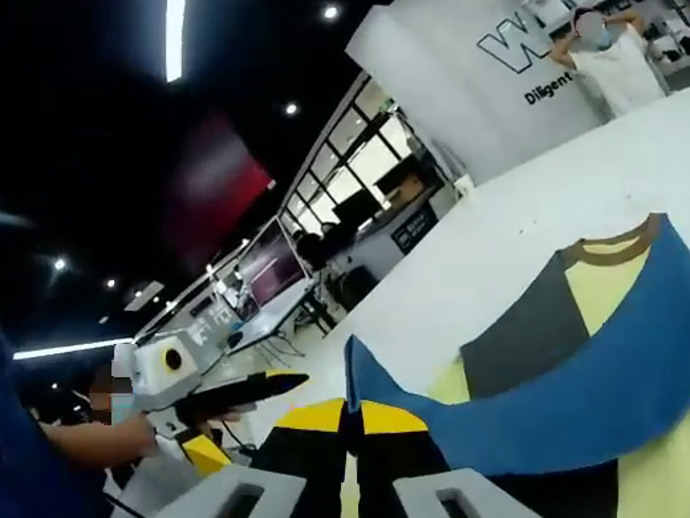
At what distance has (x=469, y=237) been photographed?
660 millimetres

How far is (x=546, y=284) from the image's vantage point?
28.5 centimetres

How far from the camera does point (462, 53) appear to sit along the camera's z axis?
1927mm

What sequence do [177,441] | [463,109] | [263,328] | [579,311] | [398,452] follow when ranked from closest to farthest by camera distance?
[398,452] → [177,441] → [579,311] → [263,328] → [463,109]

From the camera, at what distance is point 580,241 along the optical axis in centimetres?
28.7

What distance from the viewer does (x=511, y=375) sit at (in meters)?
0.220

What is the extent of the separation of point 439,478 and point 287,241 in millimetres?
869

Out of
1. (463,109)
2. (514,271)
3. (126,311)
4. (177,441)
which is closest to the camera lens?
(177,441)

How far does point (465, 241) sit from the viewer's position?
653mm

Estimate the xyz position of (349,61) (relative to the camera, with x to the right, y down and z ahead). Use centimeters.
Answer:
(6.7, -261.5, 305.4)

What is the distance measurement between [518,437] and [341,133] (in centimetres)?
466.4

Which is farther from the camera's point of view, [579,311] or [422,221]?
[422,221]

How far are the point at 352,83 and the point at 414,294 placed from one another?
398.6cm

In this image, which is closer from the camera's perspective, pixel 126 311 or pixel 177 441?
pixel 177 441

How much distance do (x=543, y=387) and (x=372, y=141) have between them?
4.241 meters

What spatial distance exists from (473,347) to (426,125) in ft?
8.754

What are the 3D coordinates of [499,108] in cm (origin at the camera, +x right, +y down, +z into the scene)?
(141.1, -139.9, 202.5)

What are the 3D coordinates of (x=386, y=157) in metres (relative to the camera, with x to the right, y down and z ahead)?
(0.621, -1.514, 3.964)

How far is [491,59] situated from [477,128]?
727 millimetres

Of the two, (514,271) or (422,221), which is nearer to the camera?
(514,271)

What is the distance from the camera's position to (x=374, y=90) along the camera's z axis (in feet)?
11.169

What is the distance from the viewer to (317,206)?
5.684m

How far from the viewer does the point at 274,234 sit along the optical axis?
91.7 centimetres
